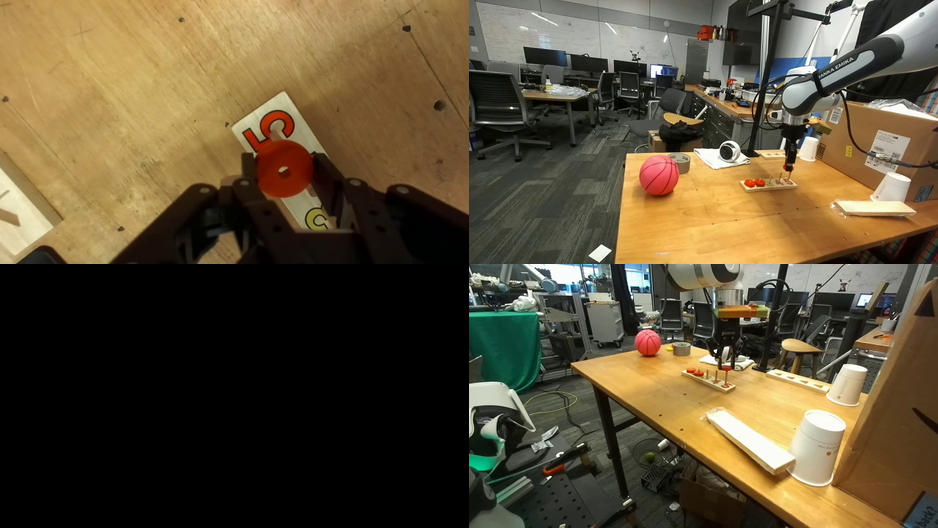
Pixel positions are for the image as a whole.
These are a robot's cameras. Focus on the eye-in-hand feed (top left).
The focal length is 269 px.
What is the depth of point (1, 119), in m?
0.239
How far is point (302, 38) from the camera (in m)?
0.218
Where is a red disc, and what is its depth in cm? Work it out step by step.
Position in the image: (278, 153)
Opposite edges: (256, 154), (309, 183)
Size in pixels = sqrt((309 - 256)**2 + (183 - 154)**2) = 60 px
True size ~ 3.7 cm
Depth = focal length * true size / size in pixels = 269 * 3.7 / 60 = 16.6 cm
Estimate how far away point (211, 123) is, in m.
0.233
